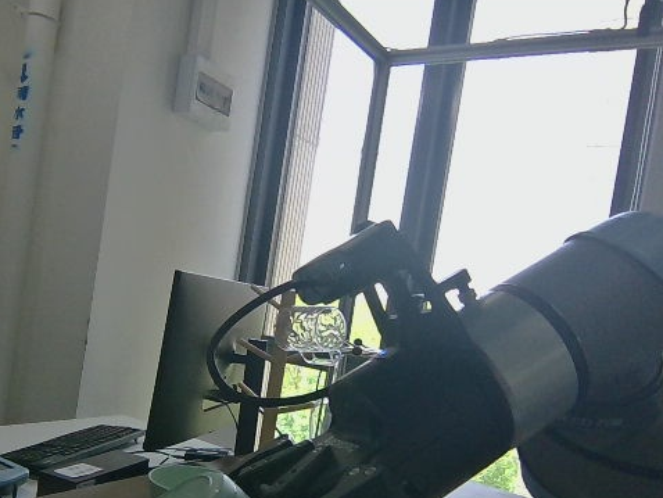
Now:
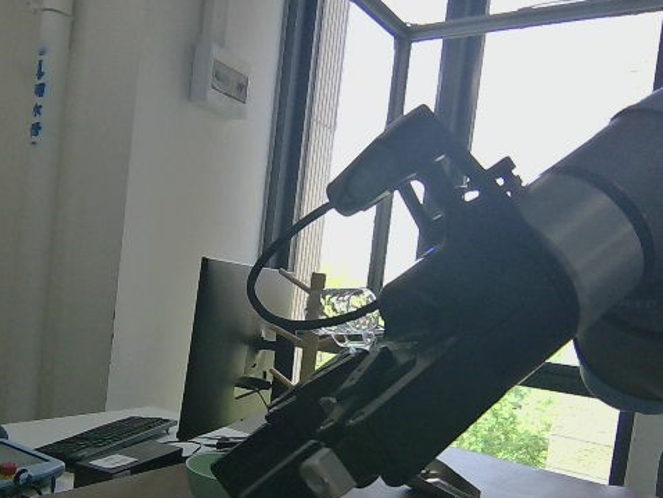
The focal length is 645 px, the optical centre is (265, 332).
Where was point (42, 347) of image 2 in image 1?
[14, 351]
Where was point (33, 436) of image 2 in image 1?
[0, 441]
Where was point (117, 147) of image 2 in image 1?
[98, 154]
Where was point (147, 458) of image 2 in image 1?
[113, 468]
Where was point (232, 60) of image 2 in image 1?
[217, 73]
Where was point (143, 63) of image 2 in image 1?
[128, 72]
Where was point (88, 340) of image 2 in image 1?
[60, 345]
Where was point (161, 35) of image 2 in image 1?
[147, 45]
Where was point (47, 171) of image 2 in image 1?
[27, 174]
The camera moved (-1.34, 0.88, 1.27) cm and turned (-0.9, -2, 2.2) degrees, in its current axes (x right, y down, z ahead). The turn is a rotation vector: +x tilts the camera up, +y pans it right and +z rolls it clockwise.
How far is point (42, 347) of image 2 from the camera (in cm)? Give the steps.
Same point in image 1: (14, 351)
Lens distortion: small
With the camera's turn undone = (14, 351) rotated by (0.9, 2, -2.2) degrees = (40, 350)
Parallax in y = 350 - 347 = 3 px, too small to triangulate
Depth by eye ≈ 258.6 cm
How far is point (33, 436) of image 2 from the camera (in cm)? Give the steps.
Same point in image 1: (0, 441)
Lens distortion: small
With the camera's turn undone = (0, 441) rotated by (0.9, 2, -2.2) degrees = (31, 439)
Parallax in y = 439 - 436 = 3 px, too small to triangulate
Depth by eye ≈ 149.7 cm
